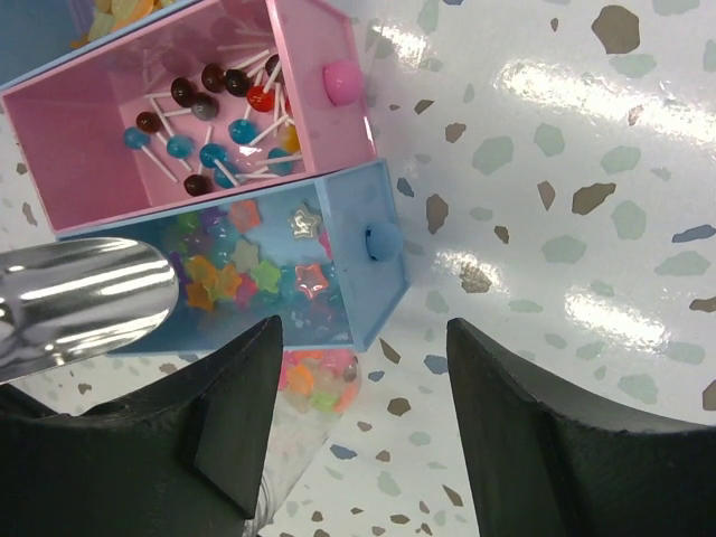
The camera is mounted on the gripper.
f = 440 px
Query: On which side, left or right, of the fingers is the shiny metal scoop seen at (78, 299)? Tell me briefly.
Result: Left, as far as I can tell.
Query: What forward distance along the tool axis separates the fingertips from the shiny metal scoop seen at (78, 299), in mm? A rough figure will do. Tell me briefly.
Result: Still 47 mm.
